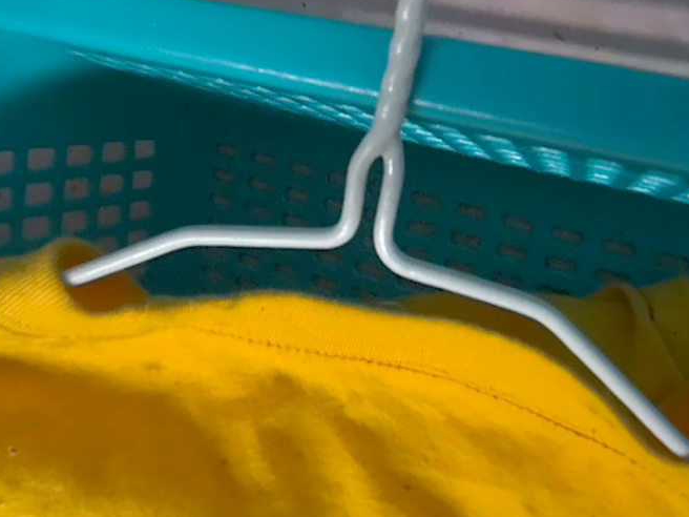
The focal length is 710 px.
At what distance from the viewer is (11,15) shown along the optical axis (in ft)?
0.479

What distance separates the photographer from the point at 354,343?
16.6 centimetres

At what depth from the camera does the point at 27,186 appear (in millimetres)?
203

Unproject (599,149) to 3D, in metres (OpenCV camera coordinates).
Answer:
(0.040, -0.016, 0.111)

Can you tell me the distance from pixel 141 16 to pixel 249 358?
80 mm

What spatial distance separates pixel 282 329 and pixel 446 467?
0.161 feet

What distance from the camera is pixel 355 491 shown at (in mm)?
176

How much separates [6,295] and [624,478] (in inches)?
5.54

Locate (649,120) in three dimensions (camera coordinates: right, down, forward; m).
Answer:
(0.046, -0.020, 0.108)

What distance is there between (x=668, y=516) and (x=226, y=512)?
0.328 feet

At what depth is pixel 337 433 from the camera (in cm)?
17.7

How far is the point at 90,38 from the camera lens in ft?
0.457

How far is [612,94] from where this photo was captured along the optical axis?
0.358 ft

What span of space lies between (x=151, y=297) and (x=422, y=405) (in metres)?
0.067

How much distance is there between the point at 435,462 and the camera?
175 millimetres

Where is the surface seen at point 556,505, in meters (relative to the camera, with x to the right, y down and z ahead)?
(0.048, 0.052, 0.172)

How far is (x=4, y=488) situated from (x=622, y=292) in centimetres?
16.7

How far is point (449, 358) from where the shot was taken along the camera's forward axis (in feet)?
0.519
